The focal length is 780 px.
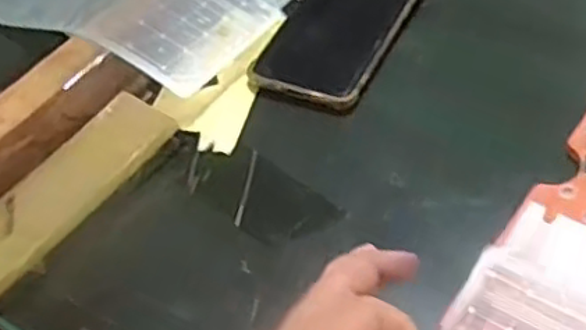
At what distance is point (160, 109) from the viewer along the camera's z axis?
510 mm

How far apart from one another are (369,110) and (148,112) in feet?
0.447

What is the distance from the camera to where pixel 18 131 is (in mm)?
475

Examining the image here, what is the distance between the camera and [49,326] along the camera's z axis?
43.2 centimetres

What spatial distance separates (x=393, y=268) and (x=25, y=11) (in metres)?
0.377

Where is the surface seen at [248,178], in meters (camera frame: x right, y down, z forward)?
(-0.025, 0.009, 0.472)

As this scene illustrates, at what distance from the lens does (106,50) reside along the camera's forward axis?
513 mm

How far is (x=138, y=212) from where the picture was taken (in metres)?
0.467

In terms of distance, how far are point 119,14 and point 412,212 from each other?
0.242 meters

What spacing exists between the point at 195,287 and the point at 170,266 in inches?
0.84

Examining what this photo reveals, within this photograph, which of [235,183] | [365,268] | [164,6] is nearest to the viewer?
[365,268]

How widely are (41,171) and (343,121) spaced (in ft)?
0.585

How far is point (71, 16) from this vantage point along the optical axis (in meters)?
0.582

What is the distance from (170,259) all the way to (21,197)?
0.098 meters

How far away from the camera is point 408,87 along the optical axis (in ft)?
1.607

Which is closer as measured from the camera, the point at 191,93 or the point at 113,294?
the point at 113,294

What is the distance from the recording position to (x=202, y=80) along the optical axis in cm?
50.3

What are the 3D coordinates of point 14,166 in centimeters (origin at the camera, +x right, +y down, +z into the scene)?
(-15.6, 0.1, 47.3)

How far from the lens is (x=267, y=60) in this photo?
1.685 feet

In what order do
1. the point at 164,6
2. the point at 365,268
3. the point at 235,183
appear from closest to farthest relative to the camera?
1. the point at 365,268
2. the point at 235,183
3. the point at 164,6

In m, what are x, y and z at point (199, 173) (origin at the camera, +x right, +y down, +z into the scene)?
(-0.054, 0.005, 0.479)

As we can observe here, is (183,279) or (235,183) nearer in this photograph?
(183,279)
